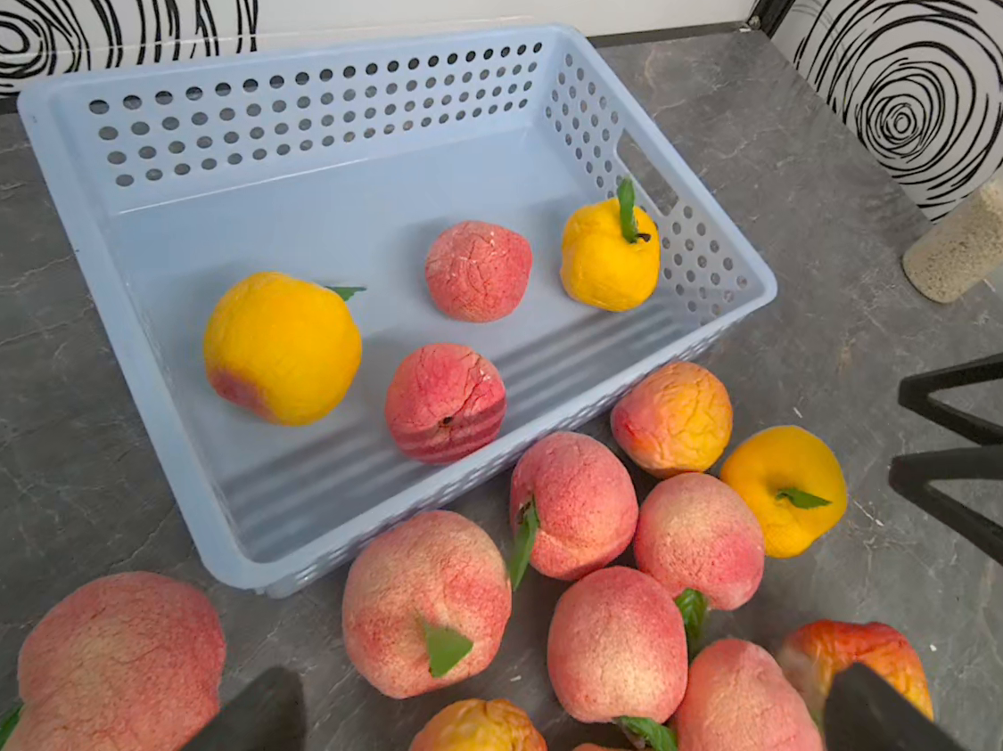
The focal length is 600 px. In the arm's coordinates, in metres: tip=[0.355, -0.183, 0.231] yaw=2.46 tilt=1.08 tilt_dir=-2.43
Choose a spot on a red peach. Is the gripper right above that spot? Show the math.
Red peach: pixel (428, 575)
Going straight down, the gripper lands at: (417, 741)
Gap right in the image ~ -0.006 m
Gap up in the image ~ 0.055 m
Image right, in the arm's axes = (cos(yaw), sin(yaw)) = (cos(2.46), sin(2.46)) = (-0.777, 0.630)
Image up, in the arm's axes = (-sin(yaw), cos(yaw)) = (-0.630, -0.777)
Move = gap right * image right + gap up * image up = -0.006 * (-0.777, 0.630) + 0.055 * (-0.630, -0.777) = (-0.030, -0.047) m
New position = tip + move = (0.355, -0.183) + (-0.030, -0.047) = (0.325, -0.230) m
Distance to move = sqrt((-0.030)**2 + (-0.047)**2) = 0.056 m
Lined up (within 0.02 m)? 0.056 >= 0.02, so no
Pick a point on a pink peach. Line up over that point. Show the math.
Pink peach: pixel (618, 638)
Going straight down, the gripper lands at: (417, 741)
Gap right in the image ~ 0.078 m
Gap up in the image ~ 0.036 m
Image right, in the arm's axes = (cos(yaw), sin(yaw)) = (cos(2.46), sin(2.46)) = (-0.777, 0.630)
Image up, in the arm's axes = (-sin(yaw), cos(yaw)) = (-0.630, -0.777)
Move = gap right * image right + gap up * image up = 0.078 * (-0.777, 0.630) + 0.036 * (-0.630, -0.777) = (-0.083, 0.021) m
New position = tip + move = (0.355, -0.183) + (-0.083, 0.021) = (0.272, -0.162) m
Distance to move = sqrt((-0.083)**2 + 0.021**2) = 0.086 m
Lined up before the move (within 0.02 m)? 0.086 >= 0.02, so no
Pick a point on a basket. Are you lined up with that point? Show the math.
Basket: pixel (303, 162)
Going straight down, the gripper lands at: (417, 741)
Gap right in the image ~ -0.112 m
Gap up in the image ~ 0.308 m
Image right, in the arm's axes = (cos(yaw), sin(yaw)) = (cos(2.46), sin(2.46)) = (-0.777, 0.630)
Image up, in the arm's axes = (-sin(yaw), cos(yaw)) = (-0.630, -0.777)
Move = gap right * image right + gap up * image up = -0.112 * (-0.777, 0.630) + 0.308 * (-0.630, -0.777) = (-0.107, -0.310) m
New position = tip + move = (0.355, -0.183) + (-0.107, -0.310) = (0.248, -0.493) m
Distance to move = sqrt((-0.107)**2 + (-0.310)**2) = 0.328 m
Lined up (within 0.02 m)? 0.328 >= 0.02, so no
